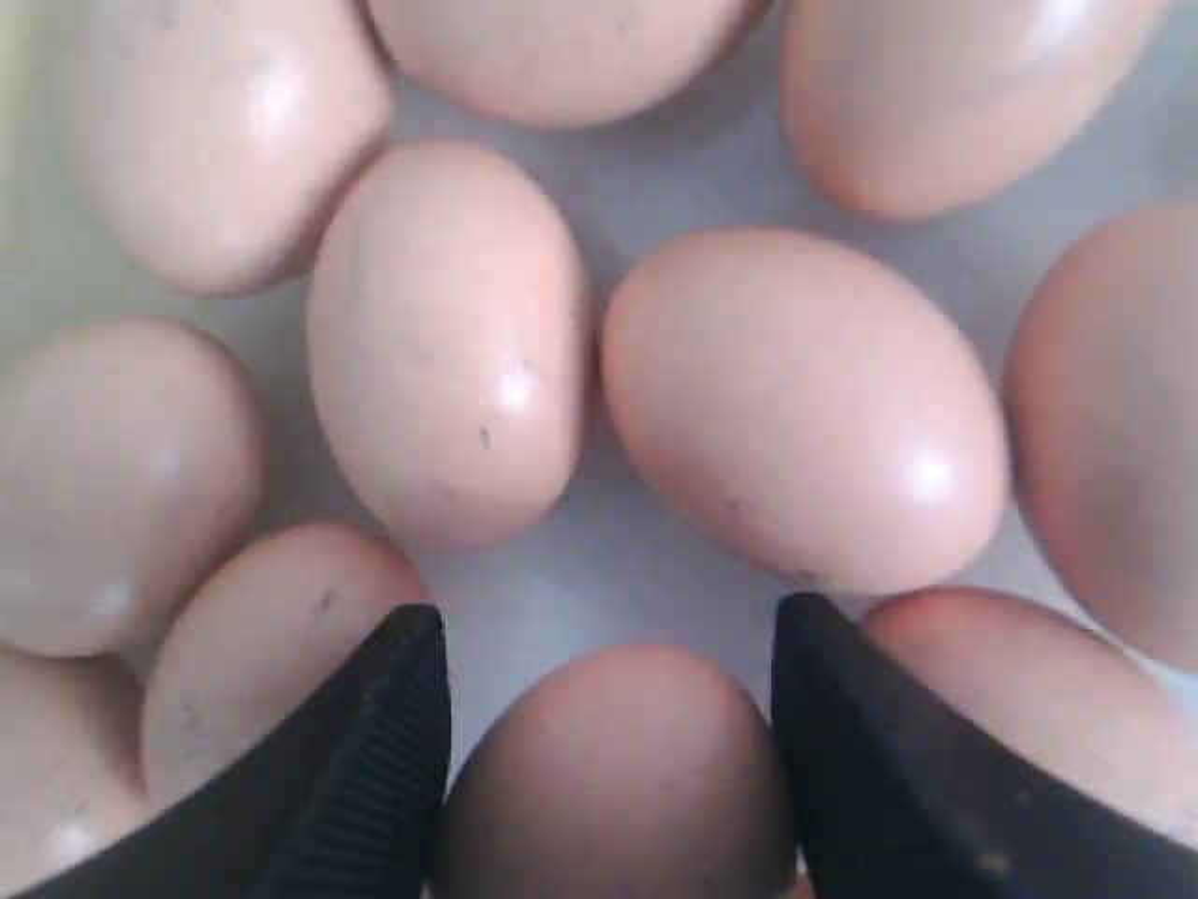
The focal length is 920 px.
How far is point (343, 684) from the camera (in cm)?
9.5
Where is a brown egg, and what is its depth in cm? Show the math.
Pixel: (131, 422)
Edge pixels: (131, 319), (131, 643)
Size in the image = 643 - 319 = 324 px
Physical size ≈ 5.0 cm
Depth = focal length * physical size / size in the image = 920 * 5.0 / 324 = 14.2 cm
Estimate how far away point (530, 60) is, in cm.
11.1
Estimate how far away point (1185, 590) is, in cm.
10.3
